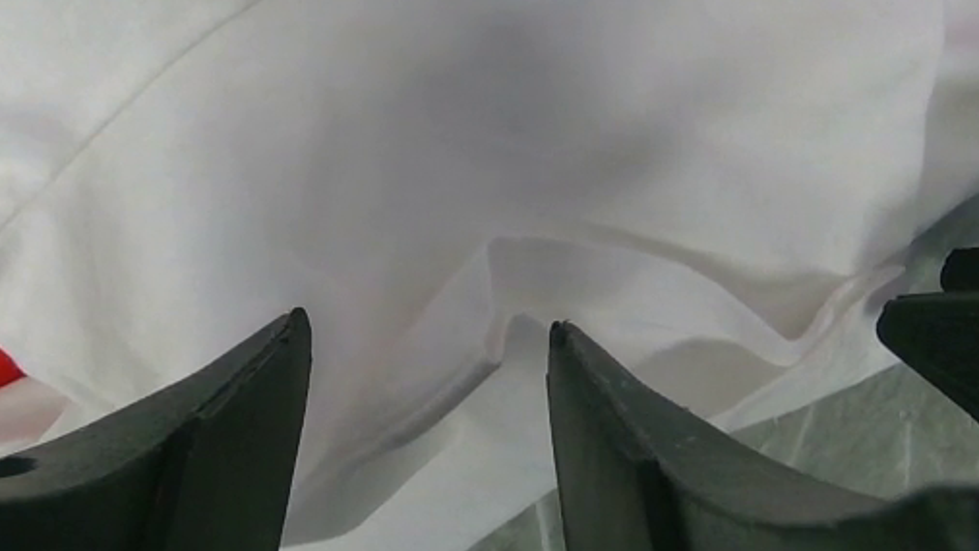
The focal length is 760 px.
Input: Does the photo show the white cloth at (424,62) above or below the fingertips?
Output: above
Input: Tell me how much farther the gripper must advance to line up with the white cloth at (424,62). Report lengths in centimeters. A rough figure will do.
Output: 6
